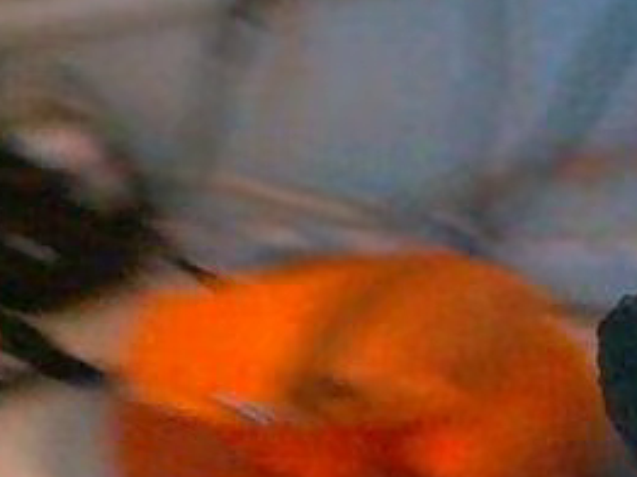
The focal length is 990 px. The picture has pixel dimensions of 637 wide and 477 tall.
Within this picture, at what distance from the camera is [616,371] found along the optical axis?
100 millimetres

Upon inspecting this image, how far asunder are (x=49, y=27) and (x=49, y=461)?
0.43 metres

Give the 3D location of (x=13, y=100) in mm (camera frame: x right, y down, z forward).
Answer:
(-251, -113, 772)

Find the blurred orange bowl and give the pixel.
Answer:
(356, 407)

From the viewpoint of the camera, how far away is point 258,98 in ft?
2.06

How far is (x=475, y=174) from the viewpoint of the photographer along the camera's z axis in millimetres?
541

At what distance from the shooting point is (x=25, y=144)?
2.290 ft

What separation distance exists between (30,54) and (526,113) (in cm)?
44.4

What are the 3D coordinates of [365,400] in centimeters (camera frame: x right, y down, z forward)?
(2.1, 7.5, 44.9)

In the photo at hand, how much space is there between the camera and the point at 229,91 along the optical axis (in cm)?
64.4

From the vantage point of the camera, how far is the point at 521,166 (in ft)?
1.72

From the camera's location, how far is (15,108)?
0.77 meters

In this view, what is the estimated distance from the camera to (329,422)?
1.242 feet
